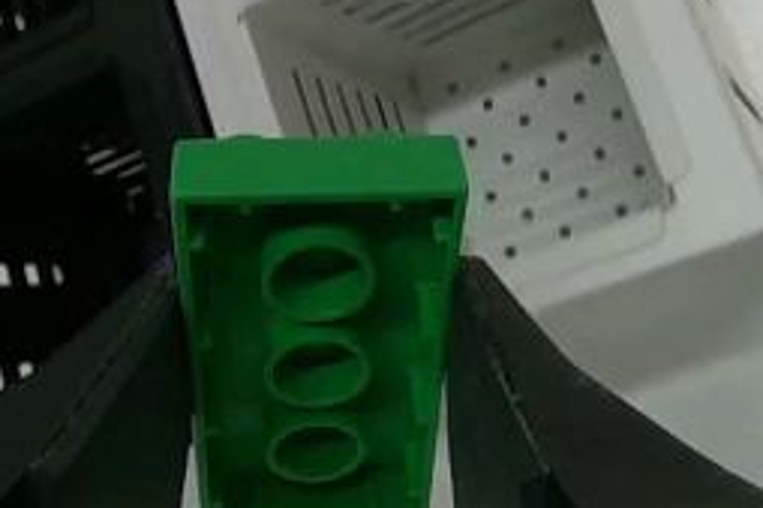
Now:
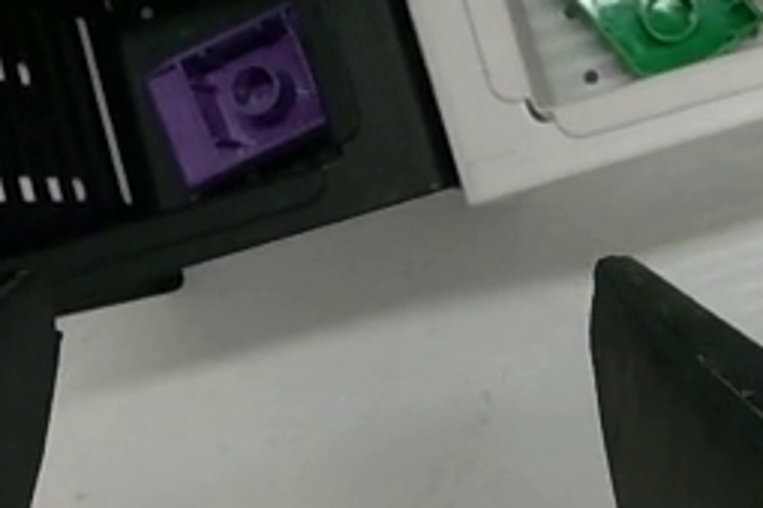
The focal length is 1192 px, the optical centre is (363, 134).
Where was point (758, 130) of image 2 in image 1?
[676, 286]
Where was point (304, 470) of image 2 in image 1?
out of view
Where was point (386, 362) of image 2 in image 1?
hidden
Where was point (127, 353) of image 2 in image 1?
hidden
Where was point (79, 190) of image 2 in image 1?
hidden
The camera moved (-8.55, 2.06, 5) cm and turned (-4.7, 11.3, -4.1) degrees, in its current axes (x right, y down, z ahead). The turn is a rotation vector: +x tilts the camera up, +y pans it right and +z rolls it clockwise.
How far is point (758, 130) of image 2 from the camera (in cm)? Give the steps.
In image 1: (676, 286)
Lens distortion: small
Corrected for the turn = (676, 286) rotated by (4.7, -11.3, 4.1) degrees = (425, 197)
Shift in x = 425 - 758 = -333 px
Pixels from centre = 425 - 363 = 62 px
Depth = (focal length * move right - pixels from centre * move ahead) / shift = (1192 * (-8.55) - 62 * 5) / (-333) = (-10191.6 - 310) / (-333) = -10501.6 / (-333) = 31.5 cm
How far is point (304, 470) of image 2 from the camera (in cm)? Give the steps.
In image 1: out of view, so can't triangulate
Estimated depth ~ 33.7 cm
